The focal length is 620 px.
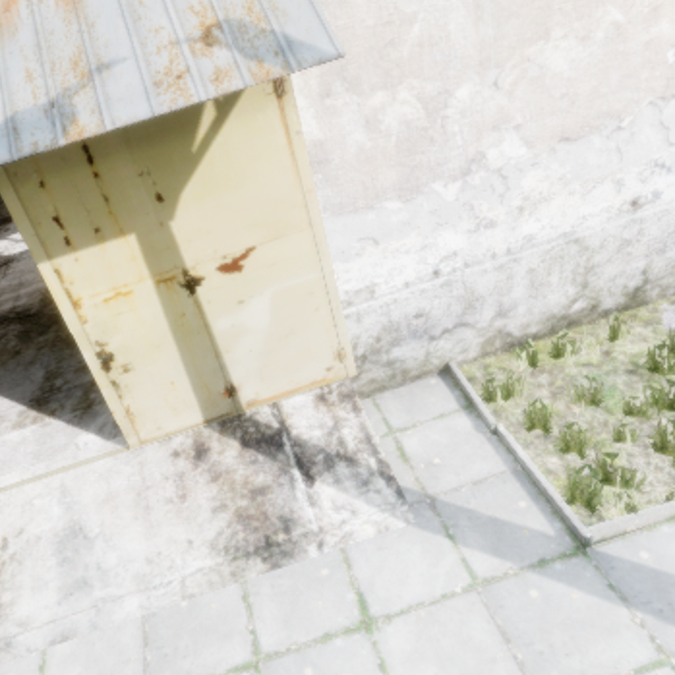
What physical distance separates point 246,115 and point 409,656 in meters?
4.87

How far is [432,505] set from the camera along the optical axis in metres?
6.47

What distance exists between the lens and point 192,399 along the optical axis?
7092mm

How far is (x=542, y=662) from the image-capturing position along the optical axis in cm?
518

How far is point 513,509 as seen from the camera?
6294mm

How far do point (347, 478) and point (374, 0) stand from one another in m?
4.66

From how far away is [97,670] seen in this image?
5582 millimetres

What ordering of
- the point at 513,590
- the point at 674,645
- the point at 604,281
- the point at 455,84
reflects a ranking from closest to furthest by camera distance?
the point at 674,645 < the point at 513,590 < the point at 455,84 < the point at 604,281

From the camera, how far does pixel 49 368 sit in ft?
29.5

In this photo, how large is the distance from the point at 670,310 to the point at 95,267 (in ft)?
22.5

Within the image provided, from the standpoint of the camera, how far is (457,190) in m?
6.69

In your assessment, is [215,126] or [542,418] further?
[542,418]

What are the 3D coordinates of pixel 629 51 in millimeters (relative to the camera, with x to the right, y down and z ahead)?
(2852, -2873, 6437)

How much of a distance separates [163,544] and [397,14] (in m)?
5.66

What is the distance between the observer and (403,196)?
653cm

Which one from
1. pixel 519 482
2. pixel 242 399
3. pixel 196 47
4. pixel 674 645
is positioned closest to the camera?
pixel 196 47

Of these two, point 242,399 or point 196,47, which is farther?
point 242,399

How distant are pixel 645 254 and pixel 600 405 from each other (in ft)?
6.80

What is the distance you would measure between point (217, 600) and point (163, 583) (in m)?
0.62

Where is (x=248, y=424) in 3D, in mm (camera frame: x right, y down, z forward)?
(-1091, 1008, 7306)

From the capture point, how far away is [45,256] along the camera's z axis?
568 cm

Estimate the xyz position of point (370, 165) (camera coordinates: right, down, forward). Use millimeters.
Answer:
(297, -1750, 6233)

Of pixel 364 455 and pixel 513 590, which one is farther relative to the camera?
pixel 364 455
